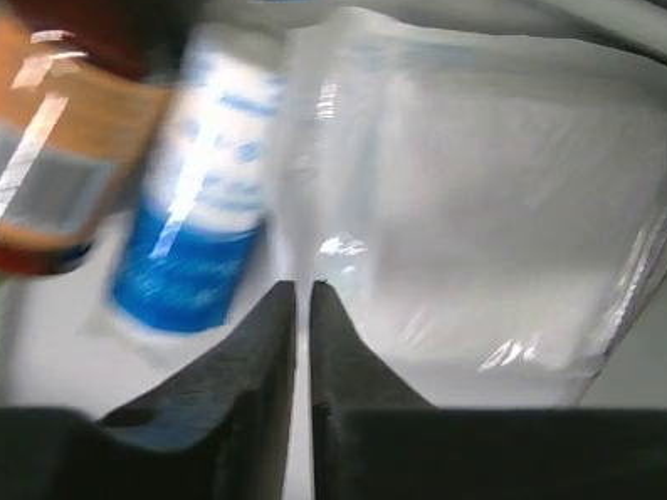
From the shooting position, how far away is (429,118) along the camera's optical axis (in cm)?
15.2

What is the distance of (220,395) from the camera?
8.4cm

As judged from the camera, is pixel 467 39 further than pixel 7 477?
Yes

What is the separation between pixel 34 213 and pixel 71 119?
0.085 feet

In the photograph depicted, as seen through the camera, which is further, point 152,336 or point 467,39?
point 152,336

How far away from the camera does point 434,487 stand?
0.032 m

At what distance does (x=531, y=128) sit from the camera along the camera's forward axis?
5.97 inches

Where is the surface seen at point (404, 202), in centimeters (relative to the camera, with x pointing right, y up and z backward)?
(1.7, 1.2, -16.1)

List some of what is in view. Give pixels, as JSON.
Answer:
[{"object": "clear pouch", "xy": [516, 202]}]

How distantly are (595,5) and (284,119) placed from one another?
0.077m

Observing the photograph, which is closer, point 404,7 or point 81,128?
point 81,128

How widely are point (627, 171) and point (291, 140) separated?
0.264 feet

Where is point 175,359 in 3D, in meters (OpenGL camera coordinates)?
(-0.050, -0.035, -0.210)

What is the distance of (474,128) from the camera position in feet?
0.499

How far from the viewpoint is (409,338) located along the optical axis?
178 millimetres

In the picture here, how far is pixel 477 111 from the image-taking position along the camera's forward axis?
0.492ft

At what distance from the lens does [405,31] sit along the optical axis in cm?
15.1

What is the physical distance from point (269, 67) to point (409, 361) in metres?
0.088
